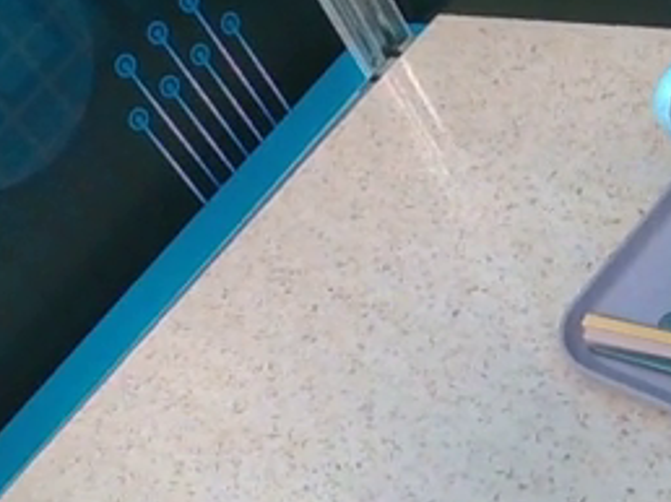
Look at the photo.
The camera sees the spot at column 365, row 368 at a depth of 24.4 inches.
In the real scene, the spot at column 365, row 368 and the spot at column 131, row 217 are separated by 10.9 inches, point to point.
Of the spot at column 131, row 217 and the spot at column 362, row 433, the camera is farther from the spot at column 131, row 217.
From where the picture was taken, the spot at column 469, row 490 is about 20.8 inches away.
